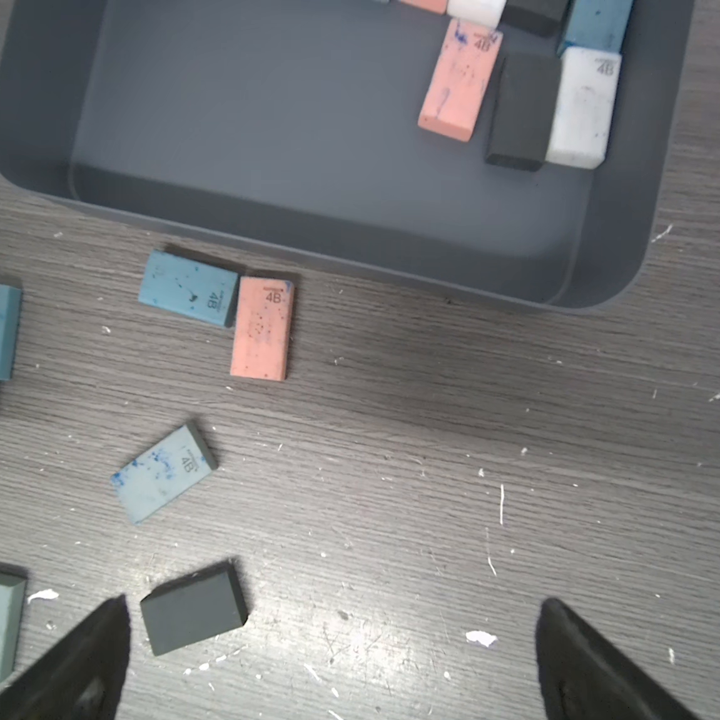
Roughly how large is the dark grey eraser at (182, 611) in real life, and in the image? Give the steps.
Physical size ≈ 4.6 cm
Edges: (144, 624), (242, 592)
Apparent size = √((242 - 144)² + (624 - 592)²) = 103 px
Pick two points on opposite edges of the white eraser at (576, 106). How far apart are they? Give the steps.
Physical size ≈ 2.4 cm
Edges: (557, 104), (612, 112)
Apparent size = √((612 - 557)² + (112 - 104)²) = 56 px
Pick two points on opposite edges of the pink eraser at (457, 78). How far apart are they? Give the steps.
Physical size ≈ 2.4 cm
Edges: (434, 71), (486, 88)
Apparent size = √((486 - 434)² + (88 - 71)²) = 55 px
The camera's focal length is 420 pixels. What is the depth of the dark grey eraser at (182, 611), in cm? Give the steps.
Distance = focal length × physical size / apparent size = 420 × 4.6 / 103 = 18.8 cm
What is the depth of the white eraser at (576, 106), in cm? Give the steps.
Distance = focal length × physical size / apparent size = 420 × 2.4 / 56 = 18.0 cm
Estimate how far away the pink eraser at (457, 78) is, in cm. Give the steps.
Distance = focal length × physical size / apparent size = 420 × 2.4 / 55 = 18.3 cm
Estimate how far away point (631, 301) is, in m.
0.192
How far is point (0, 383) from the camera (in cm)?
21.2
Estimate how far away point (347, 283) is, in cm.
20.2
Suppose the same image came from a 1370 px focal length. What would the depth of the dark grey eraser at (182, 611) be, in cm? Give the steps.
Distance = focal length × physical size / apparent size = 1370 × 4.6 / 103 = 61.2 cm
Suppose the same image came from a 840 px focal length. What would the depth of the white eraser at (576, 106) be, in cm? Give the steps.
Distance = focal length × physical size / apparent size = 840 × 2.4 / 56 = 36.0 cm
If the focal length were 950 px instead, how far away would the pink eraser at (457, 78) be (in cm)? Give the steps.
Distance = focal length × physical size / apparent size = 950 × 2.4 / 55 = 41.5 cm
